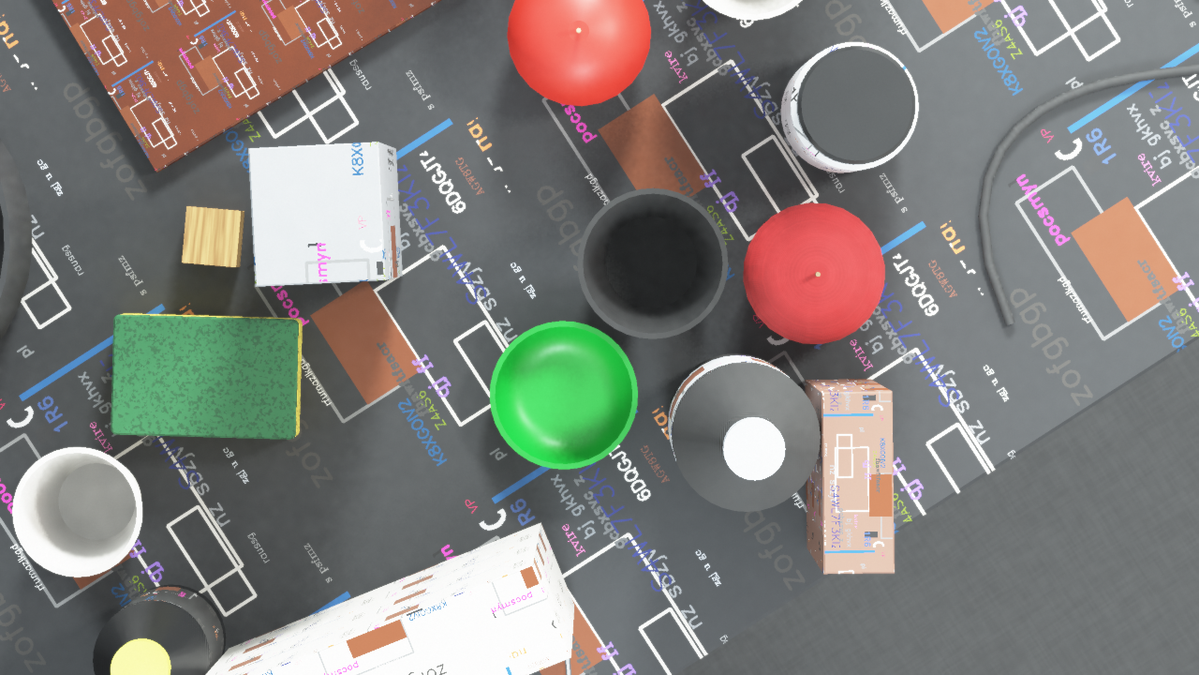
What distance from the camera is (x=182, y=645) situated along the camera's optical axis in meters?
2.285

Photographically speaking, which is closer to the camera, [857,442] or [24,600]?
[857,442]

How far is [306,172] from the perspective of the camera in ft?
7.281

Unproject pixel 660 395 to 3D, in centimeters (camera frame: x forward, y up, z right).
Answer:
(241.8, -3.2, 3.4)

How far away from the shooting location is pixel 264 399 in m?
2.383

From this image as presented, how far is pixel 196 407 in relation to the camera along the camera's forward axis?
238.3 centimetres

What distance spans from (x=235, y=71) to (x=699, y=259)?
0.277m

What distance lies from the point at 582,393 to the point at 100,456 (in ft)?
0.899

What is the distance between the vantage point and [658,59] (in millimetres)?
2414

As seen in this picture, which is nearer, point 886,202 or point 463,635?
point 463,635

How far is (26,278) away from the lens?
240.9 centimetres

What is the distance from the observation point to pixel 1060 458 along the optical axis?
3199mm

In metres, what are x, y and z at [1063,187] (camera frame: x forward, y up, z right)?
(2.415, 0.083, 0.258)

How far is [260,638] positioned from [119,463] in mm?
137

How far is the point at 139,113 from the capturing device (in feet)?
7.886

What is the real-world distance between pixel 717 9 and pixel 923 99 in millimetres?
146
